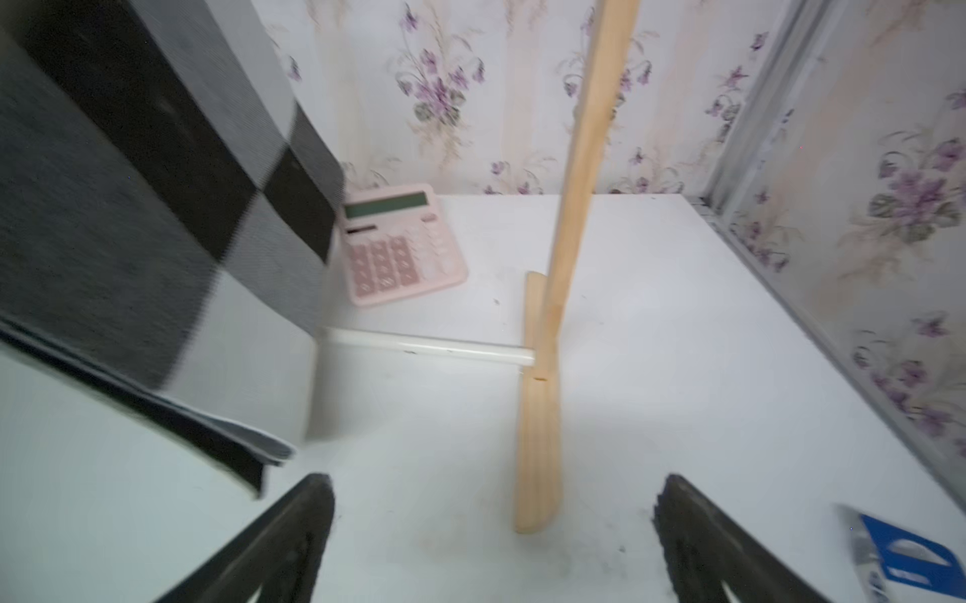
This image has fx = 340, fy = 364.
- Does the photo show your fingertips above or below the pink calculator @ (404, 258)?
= Below
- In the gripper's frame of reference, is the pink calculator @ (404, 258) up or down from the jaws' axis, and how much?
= Down by 3.7 centimetres
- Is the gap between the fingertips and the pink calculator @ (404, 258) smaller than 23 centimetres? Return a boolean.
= False
